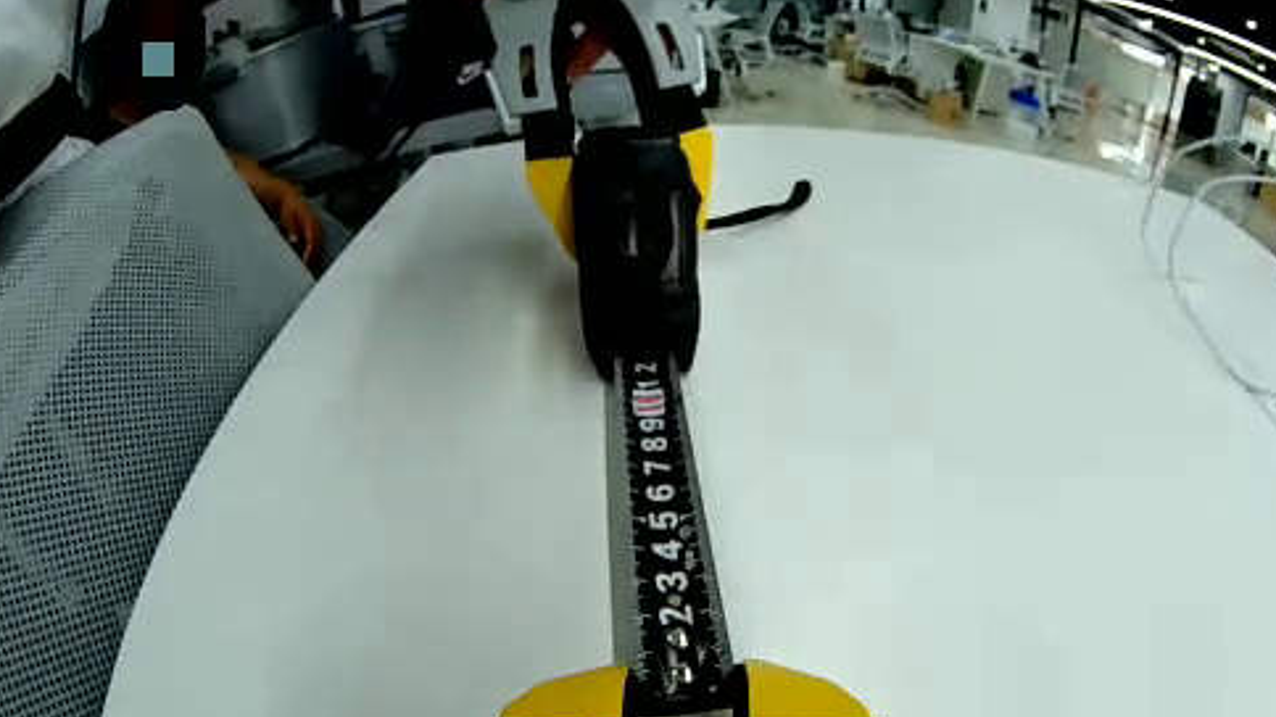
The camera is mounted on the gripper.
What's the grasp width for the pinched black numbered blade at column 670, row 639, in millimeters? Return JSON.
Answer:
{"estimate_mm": 25}
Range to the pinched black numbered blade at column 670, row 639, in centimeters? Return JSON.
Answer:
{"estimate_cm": 12.1}
